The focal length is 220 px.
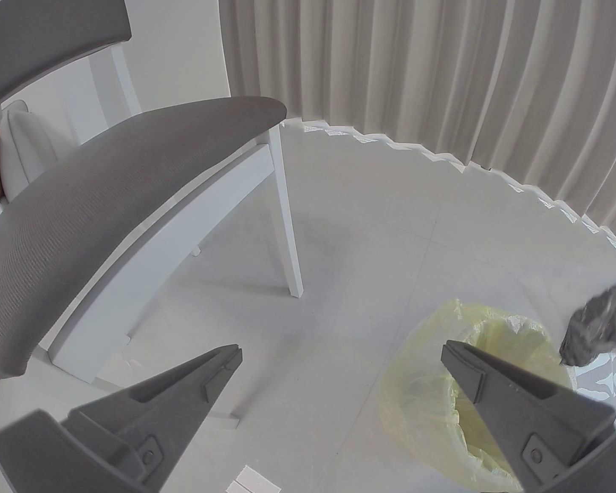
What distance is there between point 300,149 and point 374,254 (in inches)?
32.25

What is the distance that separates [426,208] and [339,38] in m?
1.09

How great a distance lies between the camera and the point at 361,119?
1.19m

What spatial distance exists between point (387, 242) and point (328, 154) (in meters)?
0.68

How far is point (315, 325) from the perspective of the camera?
50.8 cm

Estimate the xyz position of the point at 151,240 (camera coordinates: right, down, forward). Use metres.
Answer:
(-0.127, -0.004, 0.160)

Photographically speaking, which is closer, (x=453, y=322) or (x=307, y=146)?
(x=453, y=322)

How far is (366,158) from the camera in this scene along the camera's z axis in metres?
1.07

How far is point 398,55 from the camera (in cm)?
84.5

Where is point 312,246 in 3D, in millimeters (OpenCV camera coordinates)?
(12, 0, 677)

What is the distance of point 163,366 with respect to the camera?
448mm

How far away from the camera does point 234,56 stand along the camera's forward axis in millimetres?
1351

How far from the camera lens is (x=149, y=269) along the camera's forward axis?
0.16 meters

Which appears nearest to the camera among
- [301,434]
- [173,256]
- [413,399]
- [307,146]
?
[173,256]

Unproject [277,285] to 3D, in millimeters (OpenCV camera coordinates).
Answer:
(-84, 106, 590)

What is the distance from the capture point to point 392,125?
3.688 feet

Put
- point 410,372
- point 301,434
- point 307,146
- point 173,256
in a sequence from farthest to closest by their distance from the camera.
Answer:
point 307,146, point 301,434, point 410,372, point 173,256

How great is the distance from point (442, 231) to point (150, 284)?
0.80m

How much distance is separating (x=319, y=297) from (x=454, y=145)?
113.3cm

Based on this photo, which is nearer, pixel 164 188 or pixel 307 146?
pixel 164 188

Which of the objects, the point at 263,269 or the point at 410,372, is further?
the point at 263,269

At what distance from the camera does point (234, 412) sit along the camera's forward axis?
38.3 cm

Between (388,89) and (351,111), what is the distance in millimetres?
284
